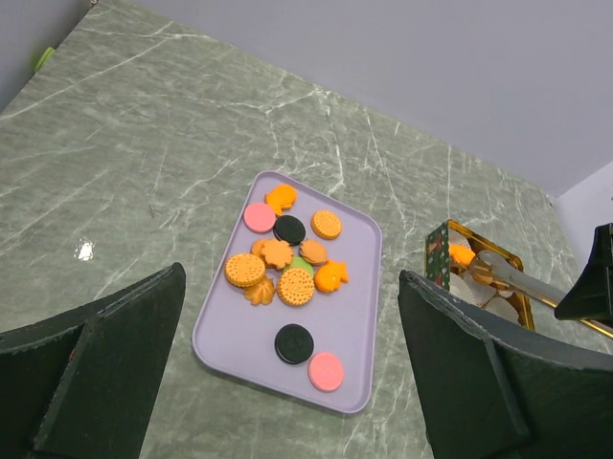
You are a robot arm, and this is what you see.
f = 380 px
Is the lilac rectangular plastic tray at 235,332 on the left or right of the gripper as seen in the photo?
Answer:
Left
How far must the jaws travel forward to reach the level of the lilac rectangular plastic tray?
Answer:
3.9 inches
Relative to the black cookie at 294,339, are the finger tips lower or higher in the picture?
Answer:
Higher
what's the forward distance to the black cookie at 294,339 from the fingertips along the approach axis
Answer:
3.9 inches
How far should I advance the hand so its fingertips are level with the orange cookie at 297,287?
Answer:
6.5 inches
